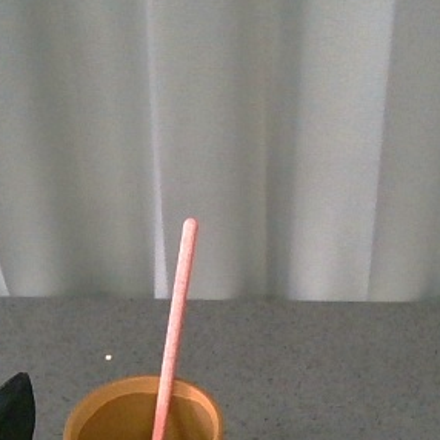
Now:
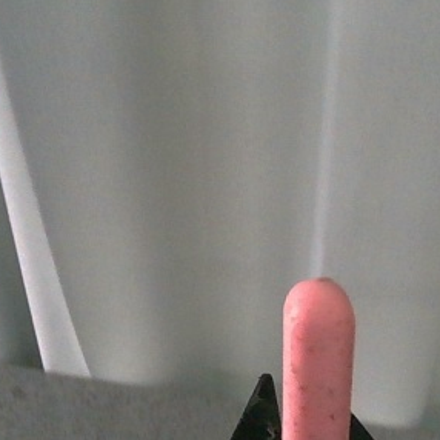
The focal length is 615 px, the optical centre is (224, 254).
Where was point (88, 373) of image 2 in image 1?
[7, 292]
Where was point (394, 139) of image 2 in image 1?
[190, 102]
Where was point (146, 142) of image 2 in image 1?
[45, 117]
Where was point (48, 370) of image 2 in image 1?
out of view
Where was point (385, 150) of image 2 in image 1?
[186, 109]
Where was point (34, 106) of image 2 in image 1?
out of view
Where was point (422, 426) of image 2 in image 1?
[237, 299]
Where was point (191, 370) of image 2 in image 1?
[82, 285]
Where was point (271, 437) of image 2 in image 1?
on the gripper
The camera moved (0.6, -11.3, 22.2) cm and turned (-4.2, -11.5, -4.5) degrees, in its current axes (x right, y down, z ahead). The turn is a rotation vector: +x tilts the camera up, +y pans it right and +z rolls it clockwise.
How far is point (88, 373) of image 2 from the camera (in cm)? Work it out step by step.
Match in image 1: (7, 292)
Lens distortion: small
With the camera's turn undone = (7, 292) rotated by (4.2, 11.5, 4.5) degrees = (138, 234)
Parallax in y = 234 - 373 = -139 px
Pixels from centre = 234 - 254 = -20 px
Depth = (focal length * move down - pixels from centre * move ahead) / parallax = (615 * (-11.3) - (-20) * 22.2) / (-139) = (-6949.5 - (-444)) / (-139) = -6505.5 / (-139) = 46.8 cm
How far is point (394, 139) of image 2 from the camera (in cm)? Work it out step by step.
Match in image 1: (190, 102)
Lens distortion: small
With the camera's turn undone = (190, 102) rotated by (4.2, 11.5, 4.5) degrees = (329, 54)
Parallax in y = 54 - 139 = -85 px
Pixels from centre = 54 - 254 = -200 px
Depth = (focal length * move down - pixels from centre * move ahead) / parallax = (615 * (-11.3) - (-200) * 22.2) / (-85) = (-6949.5 - (-4440)) / (-85) = -2509.5 / (-85) = 29.5 cm
